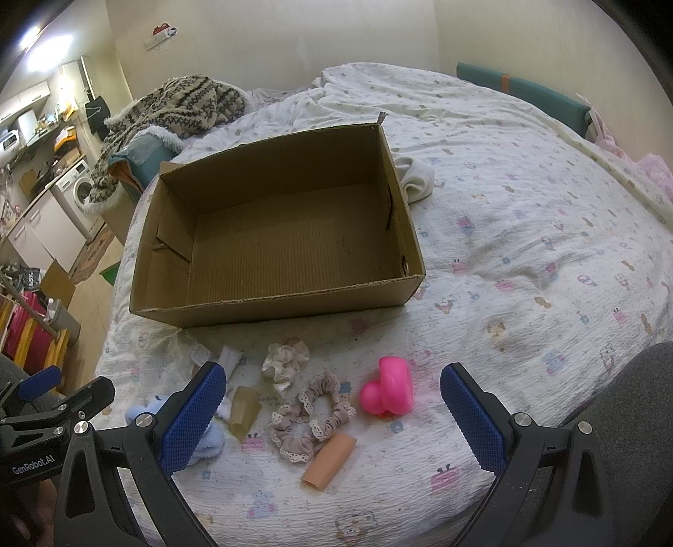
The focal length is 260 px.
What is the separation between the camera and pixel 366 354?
0.764 feet

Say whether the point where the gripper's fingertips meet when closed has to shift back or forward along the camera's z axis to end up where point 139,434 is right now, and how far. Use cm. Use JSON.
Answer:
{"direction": "back", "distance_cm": 7.6}

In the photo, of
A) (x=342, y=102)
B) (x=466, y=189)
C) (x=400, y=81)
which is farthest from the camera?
(x=400, y=81)

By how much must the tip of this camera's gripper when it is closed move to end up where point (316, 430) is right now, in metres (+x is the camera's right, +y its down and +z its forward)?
(-0.015, 0.072, 0.052)

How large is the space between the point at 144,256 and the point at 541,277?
0.476 m

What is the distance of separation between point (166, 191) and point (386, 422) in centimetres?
36.6

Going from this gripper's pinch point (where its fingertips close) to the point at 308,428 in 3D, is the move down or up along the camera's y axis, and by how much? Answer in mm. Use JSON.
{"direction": "down", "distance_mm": 77}

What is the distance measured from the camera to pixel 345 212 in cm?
32.5

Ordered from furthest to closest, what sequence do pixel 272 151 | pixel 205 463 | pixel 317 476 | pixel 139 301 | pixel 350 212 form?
pixel 350 212 > pixel 272 151 > pixel 139 301 > pixel 205 463 > pixel 317 476

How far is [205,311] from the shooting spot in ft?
0.711

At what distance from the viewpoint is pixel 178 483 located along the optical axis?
16.1 cm

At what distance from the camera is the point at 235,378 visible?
0.799ft

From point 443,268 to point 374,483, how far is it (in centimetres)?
24.4

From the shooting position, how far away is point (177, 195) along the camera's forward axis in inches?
11.56

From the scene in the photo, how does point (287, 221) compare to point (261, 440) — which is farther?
point (287, 221)

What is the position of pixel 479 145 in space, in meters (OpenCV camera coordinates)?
(0.349, -0.352, 0.480)

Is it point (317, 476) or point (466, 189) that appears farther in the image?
point (466, 189)

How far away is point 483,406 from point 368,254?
0.248 m

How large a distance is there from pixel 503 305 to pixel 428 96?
1.088 meters

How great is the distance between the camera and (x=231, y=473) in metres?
0.172

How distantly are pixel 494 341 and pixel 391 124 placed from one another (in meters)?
0.678

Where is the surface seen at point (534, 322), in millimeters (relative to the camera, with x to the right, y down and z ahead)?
(205, 31, 206)

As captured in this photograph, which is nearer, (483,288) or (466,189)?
(483,288)

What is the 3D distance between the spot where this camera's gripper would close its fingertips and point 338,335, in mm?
127

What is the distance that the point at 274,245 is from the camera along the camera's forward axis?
32.0cm

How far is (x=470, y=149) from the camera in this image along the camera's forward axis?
1.523 feet

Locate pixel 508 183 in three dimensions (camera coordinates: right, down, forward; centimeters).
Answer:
(32.1, -20.0, 36.6)
